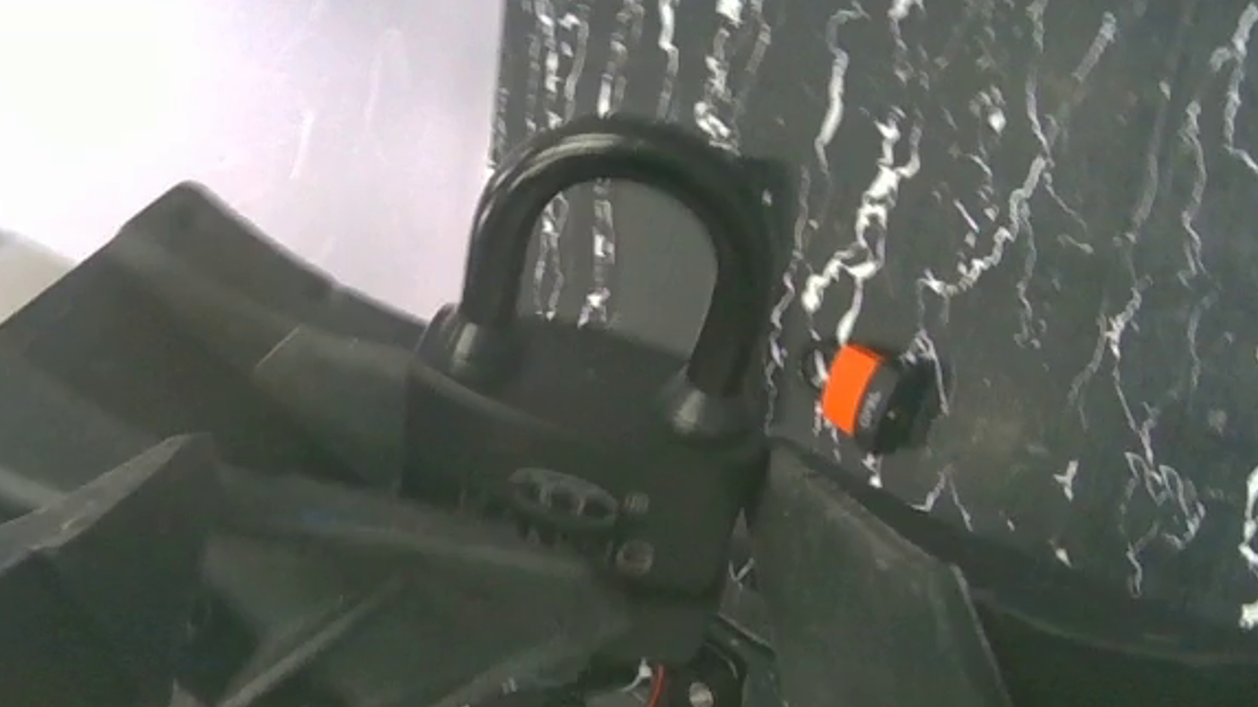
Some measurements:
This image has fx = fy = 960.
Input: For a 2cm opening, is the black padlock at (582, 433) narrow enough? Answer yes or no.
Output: no
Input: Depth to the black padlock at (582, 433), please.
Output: Roughly 135mm.
